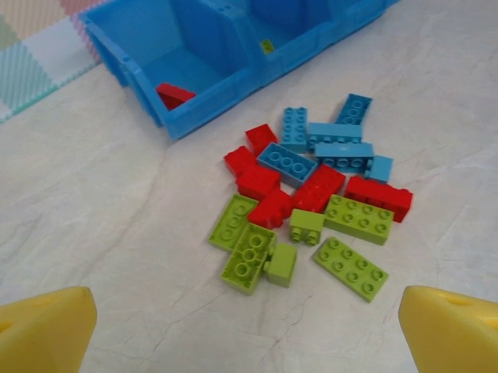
Question: If you number the objects in this photo along a horizontal line so that the long lime green brick near (360, 275) gets a smaller number than the square lime green lego near (227, 231), do you start counting from the right or left?
Answer: right

Question: Which would a vertical shutter slit moving right-to-left across the frame expose last, the square lime green lego near (227, 231) or the red lego near (374, 193)?
Answer: the square lime green lego

Question: Treated as a south-up map, would the long lime green brick near (360, 275) lie to the south of the red lego near (374, 193)?
Answer: no

